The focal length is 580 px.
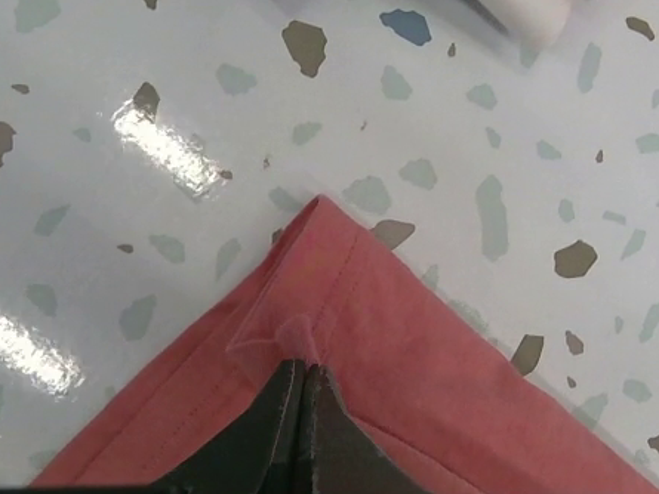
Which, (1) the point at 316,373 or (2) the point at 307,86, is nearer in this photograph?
(1) the point at 316,373

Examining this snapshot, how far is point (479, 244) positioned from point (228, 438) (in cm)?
14.9

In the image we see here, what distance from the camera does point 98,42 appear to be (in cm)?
19.5

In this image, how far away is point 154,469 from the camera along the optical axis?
0.193 m

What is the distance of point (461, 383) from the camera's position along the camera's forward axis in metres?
0.212

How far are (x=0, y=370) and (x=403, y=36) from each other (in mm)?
181

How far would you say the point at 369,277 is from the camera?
0.206m

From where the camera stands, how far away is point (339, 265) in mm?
204

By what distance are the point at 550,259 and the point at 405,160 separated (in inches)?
2.73

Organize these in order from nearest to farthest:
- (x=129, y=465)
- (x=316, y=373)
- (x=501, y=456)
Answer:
(x=316, y=373) < (x=129, y=465) < (x=501, y=456)

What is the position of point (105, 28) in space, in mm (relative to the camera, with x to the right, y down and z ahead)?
(-74, -72, 196)

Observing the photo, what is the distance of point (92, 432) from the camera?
7.55 inches

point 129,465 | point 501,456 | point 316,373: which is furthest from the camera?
point 501,456

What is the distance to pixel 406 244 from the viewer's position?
0.213 m

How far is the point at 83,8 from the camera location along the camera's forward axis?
0.195 m

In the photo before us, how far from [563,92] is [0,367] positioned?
22.5 cm

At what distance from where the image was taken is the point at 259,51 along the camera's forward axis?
0.205 m

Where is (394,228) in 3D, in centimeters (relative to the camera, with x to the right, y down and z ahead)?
(2.4, -0.7, 21.2)

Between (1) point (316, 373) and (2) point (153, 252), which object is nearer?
(1) point (316, 373)

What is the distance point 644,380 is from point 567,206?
0.262ft

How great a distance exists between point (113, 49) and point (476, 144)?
0.132 metres

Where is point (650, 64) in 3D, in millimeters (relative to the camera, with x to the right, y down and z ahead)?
(128, -73, 231)

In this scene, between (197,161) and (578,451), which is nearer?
(197,161)
